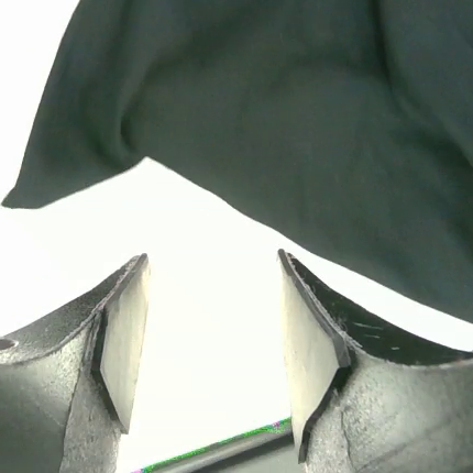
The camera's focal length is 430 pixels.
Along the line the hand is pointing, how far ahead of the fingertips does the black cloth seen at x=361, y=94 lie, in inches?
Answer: About 6.0 inches along the axis.
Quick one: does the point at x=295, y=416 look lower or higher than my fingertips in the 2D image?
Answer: The point at x=295, y=416 is lower in the 2D image.
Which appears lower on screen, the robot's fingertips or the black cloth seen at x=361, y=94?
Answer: In the photo, the robot's fingertips appear lower than the black cloth seen at x=361, y=94.
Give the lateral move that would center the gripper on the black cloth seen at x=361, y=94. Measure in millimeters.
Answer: Probably 96 millimeters to the right.
